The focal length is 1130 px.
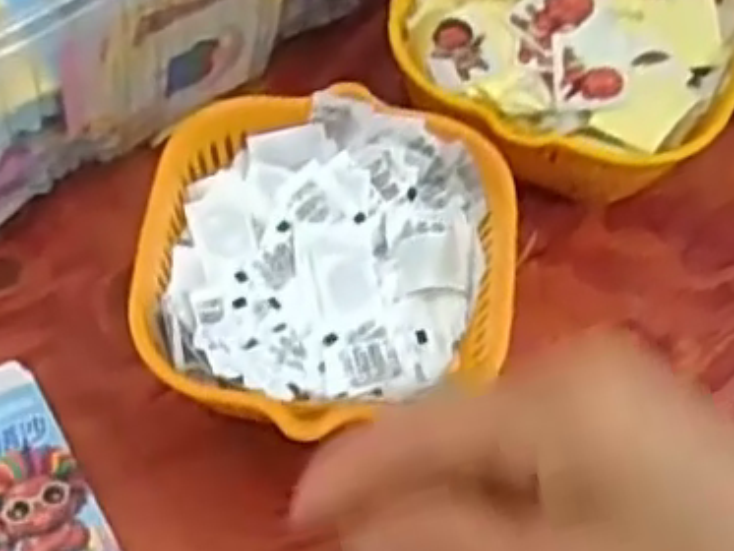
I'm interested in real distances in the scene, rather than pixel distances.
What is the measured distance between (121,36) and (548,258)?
20.3cm

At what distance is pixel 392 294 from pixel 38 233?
0.16m

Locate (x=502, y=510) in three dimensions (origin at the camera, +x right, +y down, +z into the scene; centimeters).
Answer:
(3.0, 5.3, 25.1)

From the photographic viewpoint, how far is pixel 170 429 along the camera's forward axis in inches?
17.36

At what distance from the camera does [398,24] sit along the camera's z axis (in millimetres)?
487

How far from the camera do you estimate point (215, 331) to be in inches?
16.84

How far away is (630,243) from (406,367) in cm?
13.7

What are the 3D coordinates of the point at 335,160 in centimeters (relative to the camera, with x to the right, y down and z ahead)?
(-1.3, -4.4, 46.3)

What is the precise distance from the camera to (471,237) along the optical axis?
1.511 ft

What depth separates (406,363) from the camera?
1.407ft

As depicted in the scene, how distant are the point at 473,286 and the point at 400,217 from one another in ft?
0.14

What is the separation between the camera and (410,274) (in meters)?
0.45

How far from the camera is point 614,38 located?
49.6 centimetres

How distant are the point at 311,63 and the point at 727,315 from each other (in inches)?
8.98

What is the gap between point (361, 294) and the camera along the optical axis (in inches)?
17.40

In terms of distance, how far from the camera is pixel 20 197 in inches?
18.80

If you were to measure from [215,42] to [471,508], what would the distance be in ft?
0.99

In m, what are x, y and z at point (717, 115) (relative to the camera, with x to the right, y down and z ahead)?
(0.142, -0.063, 0.482)
